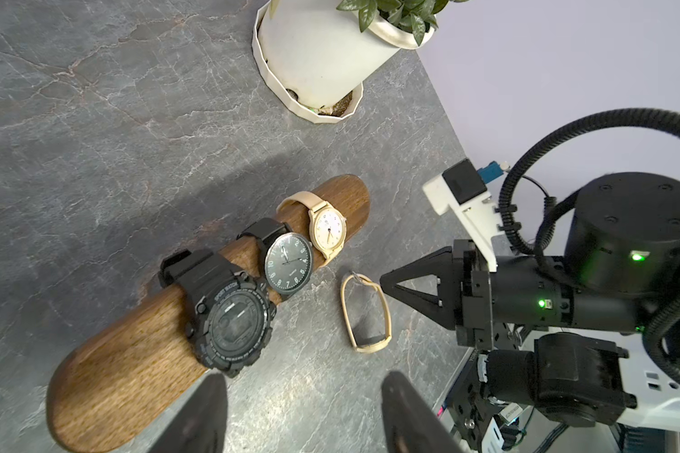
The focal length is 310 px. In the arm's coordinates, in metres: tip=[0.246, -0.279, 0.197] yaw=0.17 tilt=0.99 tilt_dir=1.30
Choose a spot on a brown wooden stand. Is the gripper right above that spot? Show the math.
Brown wooden stand: at (118, 381)
Going straight down, the gripper lands at: (172, 368)
Error right in the picture: about -0.042 m
Error up in the picture: about -0.002 m
Picture right, in the arm's axes = (cos(yaw), sin(yaw)) = (cos(0.17), sin(0.17)) = (0.986, 0.169)
Picture up, in the arm's axes = (-sin(yaw), cos(yaw)) = (-0.169, 0.986)
Move = error right * picture right + error up * picture up = -0.042 * (0.986, 0.169) + (-0.002) * (-0.169, 0.986) = (-0.041, -0.009) m
New position = tip + move = (0.246, -0.279) + (-0.041, -0.009) = (0.205, -0.288) m
Length of the move = sqrt((-0.041)^2 + (-0.009)^2) = 0.042 m
Lined up (within 0.02 m)? 0.042 >= 0.02, so no
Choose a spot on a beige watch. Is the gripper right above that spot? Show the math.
Beige watch: at (327, 219)
Going straight down, the gripper lands at: (172, 368)
Error right in the picture: about 0.078 m
Error up in the picture: about 0.098 m
Picture right, in the arm's axes = (cos(yaw), sin(yaw)) = (cos(0.17), sin(0.17)) = (0.986, 0.169)
Picture up, in the arm's axes = (-sin(yaw), cos(yaw)) = (-0.169, 0.986)
Move = error right * picture right + error up * picture up = 0.078 * (0.986, 0.169) + 0.098 * (-0.169, 0.986) = (0.060, 0.110) m
New position = tip + move = (0.246, -0.279) + (0.060, 0.110) = (0.306, -0.169) m
Length of the move = sqrt(0.060^2 + 0.110^2) = 0.125 m
Lined up (within 0.02 m)? 0.125 >= 0.02, so no
